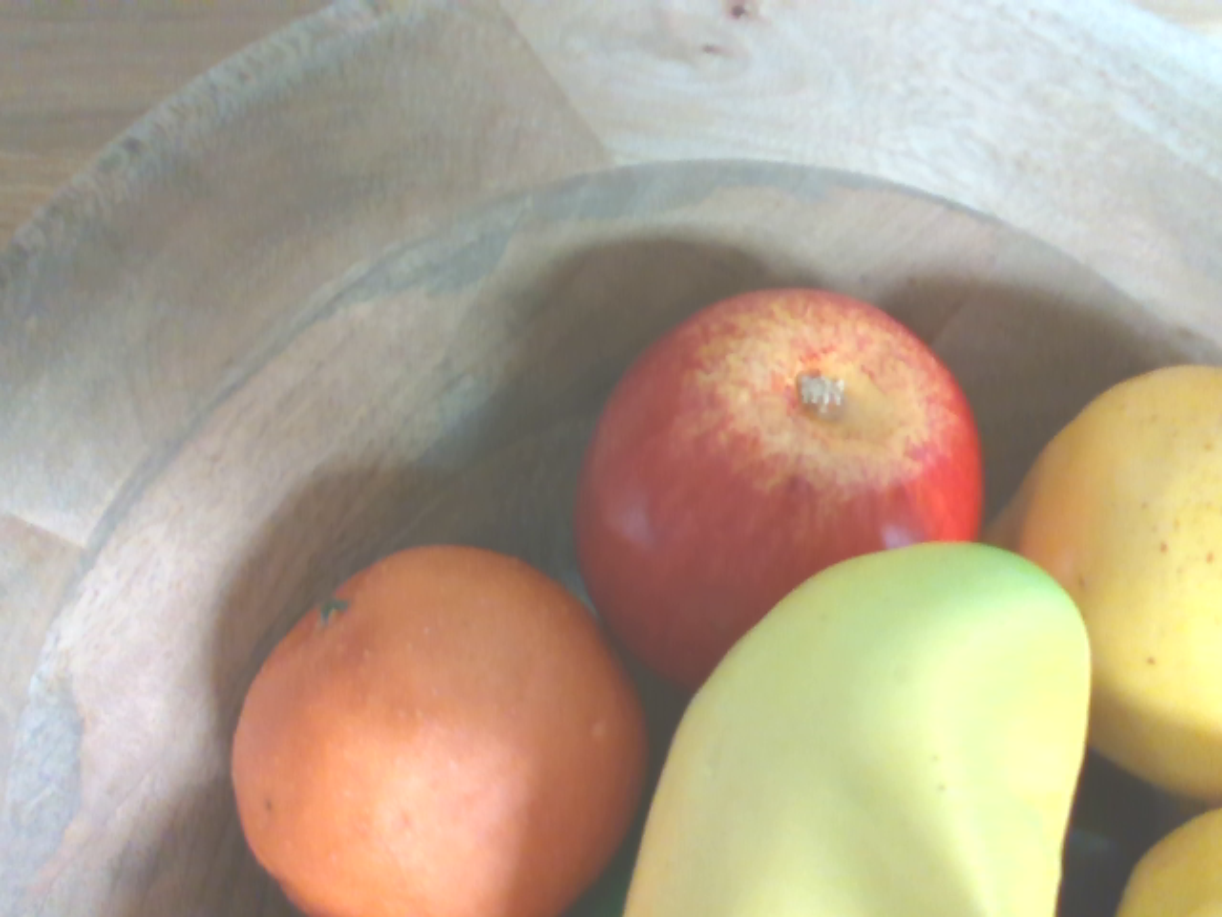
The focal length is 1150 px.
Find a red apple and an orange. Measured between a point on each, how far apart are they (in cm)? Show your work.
Red apple: at (774, 469), depth ≈ 19.5 cm
Orange: at (442, 734), depth ≈ 19.1 cm
Difference across the image ≈ 7.0 cm
Depth difference = 19.5 − 19.1 = 0.4 cm
Straight-line distance = √(difference across the image² + depth difference²) = √(7.0² + 0.4²) = 7.0 cm
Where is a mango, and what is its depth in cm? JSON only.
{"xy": [879, 747], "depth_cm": 15.0}
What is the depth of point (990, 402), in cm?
24.8
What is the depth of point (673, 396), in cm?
20.4
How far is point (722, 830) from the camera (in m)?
0.154
